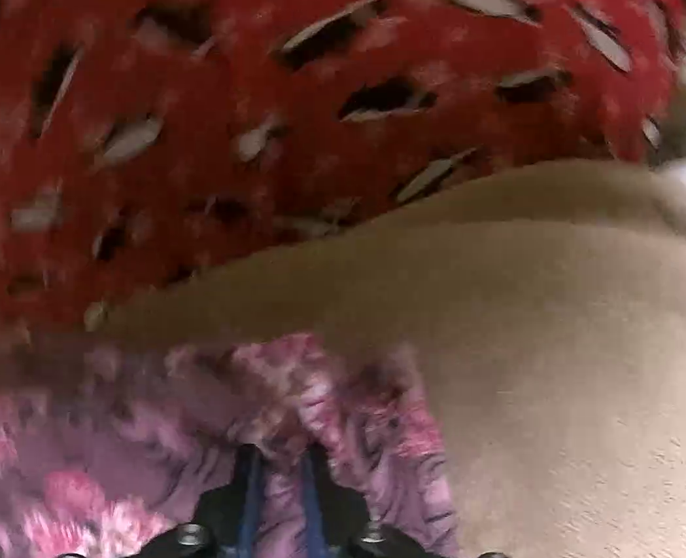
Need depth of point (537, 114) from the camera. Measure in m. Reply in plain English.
From the lens, point (537, 114) is about 0.195 metres away.

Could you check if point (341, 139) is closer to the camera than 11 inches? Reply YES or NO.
YES

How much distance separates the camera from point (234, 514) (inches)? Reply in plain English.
The distance between the lens and point (234, 514) is 3.1 inches.

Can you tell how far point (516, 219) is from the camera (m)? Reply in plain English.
The depth of point (516, 219) is 0.153 metres.

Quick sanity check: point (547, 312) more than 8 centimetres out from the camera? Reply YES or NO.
YES

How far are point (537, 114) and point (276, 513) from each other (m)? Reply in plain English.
As the crow flies, point (537, 114) to point (276, 513) is 0.226 metres.

